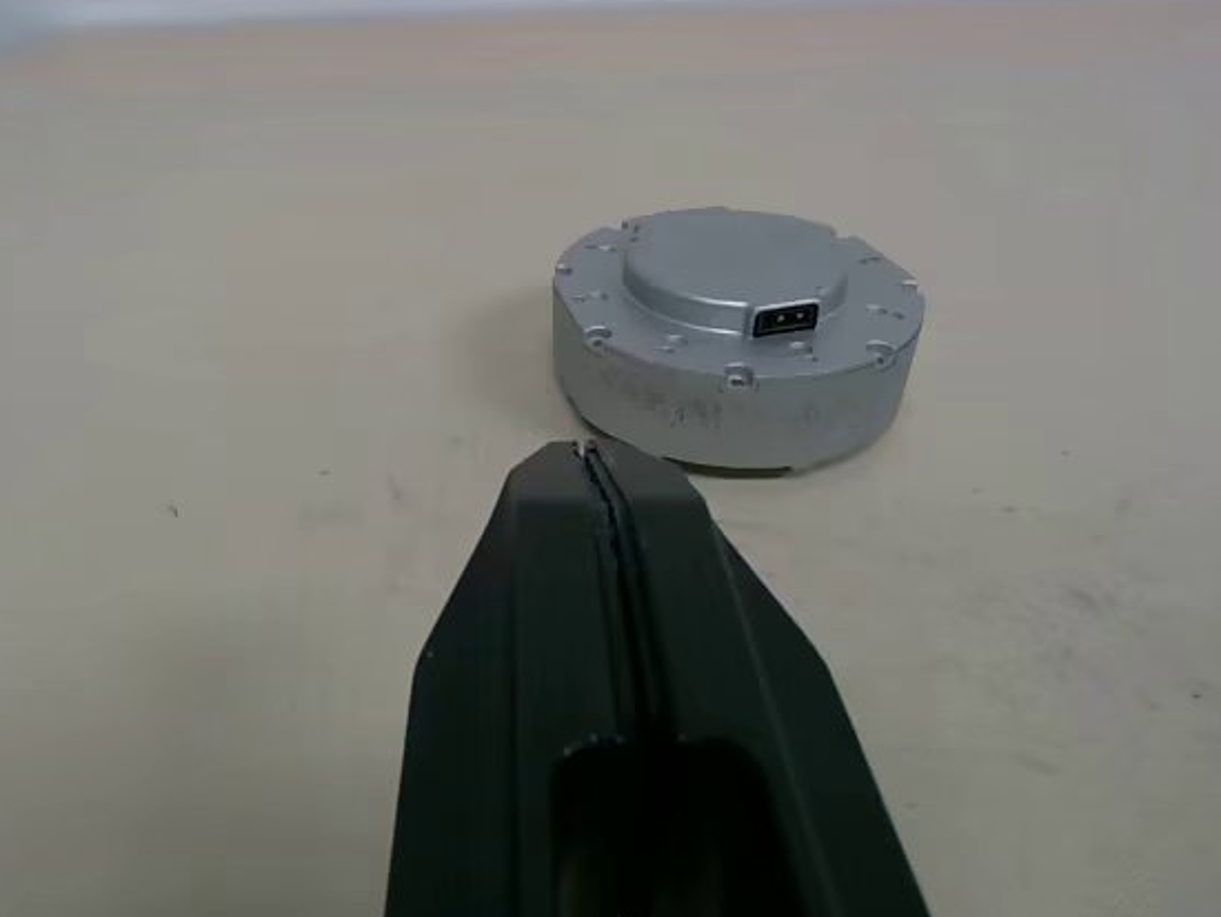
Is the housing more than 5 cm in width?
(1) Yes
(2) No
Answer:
1
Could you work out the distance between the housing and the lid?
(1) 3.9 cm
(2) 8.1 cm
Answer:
1
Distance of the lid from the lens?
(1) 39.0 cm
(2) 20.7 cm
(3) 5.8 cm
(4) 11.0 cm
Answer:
2
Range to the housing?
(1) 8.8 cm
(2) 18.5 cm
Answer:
2
